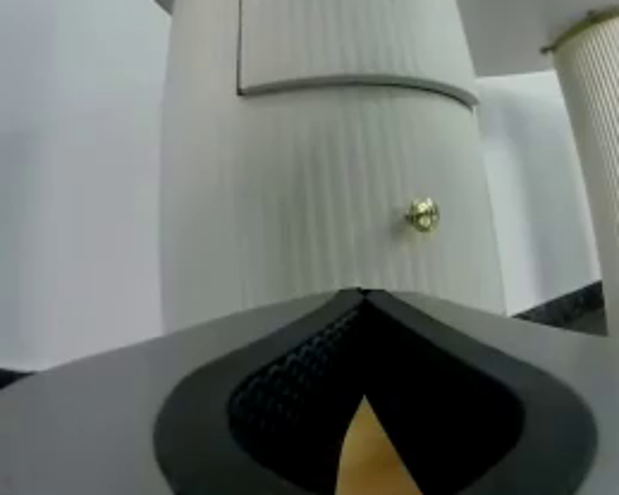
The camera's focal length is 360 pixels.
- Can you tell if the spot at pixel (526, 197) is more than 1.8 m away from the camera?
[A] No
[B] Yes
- A
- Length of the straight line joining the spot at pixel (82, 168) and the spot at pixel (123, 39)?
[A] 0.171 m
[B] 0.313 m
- B
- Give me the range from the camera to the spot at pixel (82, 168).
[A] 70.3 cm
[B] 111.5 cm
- A
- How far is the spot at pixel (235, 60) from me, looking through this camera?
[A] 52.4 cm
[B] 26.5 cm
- B
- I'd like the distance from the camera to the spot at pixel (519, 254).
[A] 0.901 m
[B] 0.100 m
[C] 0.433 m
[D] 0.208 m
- A
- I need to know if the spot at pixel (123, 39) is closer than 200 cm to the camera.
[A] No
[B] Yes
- B
